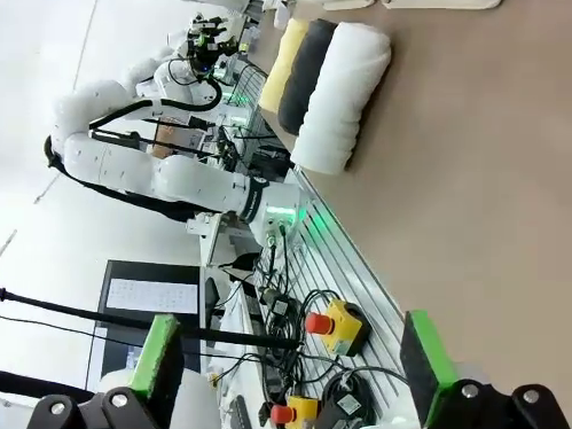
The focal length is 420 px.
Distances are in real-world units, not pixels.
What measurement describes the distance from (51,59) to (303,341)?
15.658 ft

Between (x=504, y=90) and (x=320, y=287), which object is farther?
(x=320, y=287)

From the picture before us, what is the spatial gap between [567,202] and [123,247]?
494.0cm

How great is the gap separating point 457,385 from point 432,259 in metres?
0.305

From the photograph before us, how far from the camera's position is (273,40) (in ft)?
7.769

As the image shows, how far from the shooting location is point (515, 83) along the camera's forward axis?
31.3 centimetres

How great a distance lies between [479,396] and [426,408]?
0.018m

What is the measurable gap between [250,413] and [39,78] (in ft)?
15.695

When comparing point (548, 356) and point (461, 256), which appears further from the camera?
point (461, 256)

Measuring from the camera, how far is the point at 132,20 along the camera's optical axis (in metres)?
4.126

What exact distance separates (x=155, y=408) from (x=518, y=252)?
28.5 centimetres

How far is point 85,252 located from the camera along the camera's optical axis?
4.335m

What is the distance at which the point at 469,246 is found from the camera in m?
0.337

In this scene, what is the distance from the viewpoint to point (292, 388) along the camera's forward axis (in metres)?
0.917

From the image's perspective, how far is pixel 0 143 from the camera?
14.631 ft

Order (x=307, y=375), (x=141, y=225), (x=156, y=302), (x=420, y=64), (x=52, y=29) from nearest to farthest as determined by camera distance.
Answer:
(x=420, y=64)
(x=307, y=375)
(x=156, y=302)
(x=52, y=29)
(x=141, y=225)

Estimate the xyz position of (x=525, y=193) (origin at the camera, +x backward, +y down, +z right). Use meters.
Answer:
(-0.288, -0.017, 0.188)

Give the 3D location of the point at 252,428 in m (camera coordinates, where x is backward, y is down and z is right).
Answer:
(-1.060, 0.603, -0.098)

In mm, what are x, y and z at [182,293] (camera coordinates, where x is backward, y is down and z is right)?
(-1445, 283, -373)

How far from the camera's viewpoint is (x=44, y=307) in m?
0.688

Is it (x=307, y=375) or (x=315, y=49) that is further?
(x=307, y=375)

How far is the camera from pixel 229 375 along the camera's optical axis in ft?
4.289

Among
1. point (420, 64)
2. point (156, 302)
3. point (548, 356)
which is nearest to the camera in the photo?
point (548, 356)
